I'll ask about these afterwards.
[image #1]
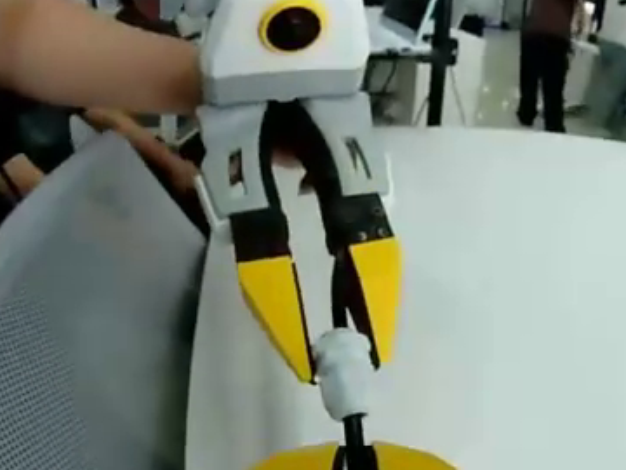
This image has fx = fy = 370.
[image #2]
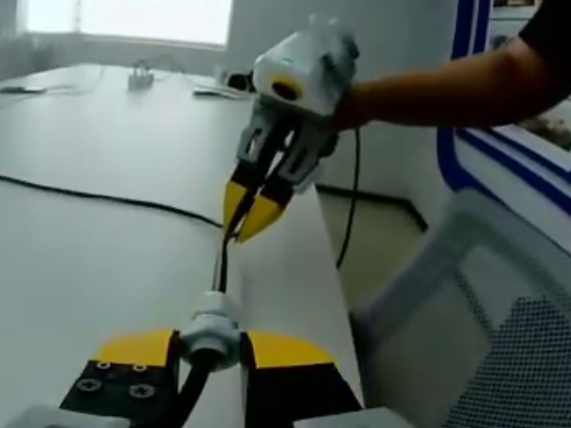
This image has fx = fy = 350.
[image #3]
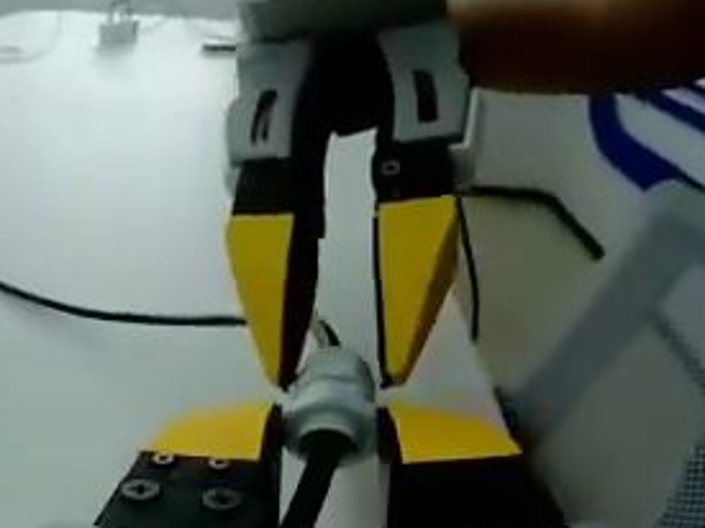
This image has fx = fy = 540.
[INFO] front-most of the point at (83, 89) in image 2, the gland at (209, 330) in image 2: The gland at (209, 330) in image 2.
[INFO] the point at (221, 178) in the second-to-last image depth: 56.3 centimeters.
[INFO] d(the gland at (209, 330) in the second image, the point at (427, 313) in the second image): 23.7 centimeters.
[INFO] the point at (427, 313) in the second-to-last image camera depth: 28.4 centimeters.
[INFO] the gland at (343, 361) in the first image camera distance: 12.0 centimeters.
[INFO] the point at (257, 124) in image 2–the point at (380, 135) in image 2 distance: 237.2 centimeters.
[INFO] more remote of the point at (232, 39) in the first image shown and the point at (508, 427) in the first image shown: The point at (508, 427) in the first image shown.
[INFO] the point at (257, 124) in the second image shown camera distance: 31.8 centimeters.
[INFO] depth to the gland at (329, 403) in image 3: 12.1 centimeters.
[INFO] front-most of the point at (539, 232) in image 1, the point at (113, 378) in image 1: The point at (113, 378) in image 1.
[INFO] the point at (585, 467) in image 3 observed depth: 27.0 centimeters.
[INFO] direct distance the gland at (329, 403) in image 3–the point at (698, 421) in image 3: 20.5 centimeters.
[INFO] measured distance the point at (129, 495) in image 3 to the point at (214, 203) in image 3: 44.4 centimeters.
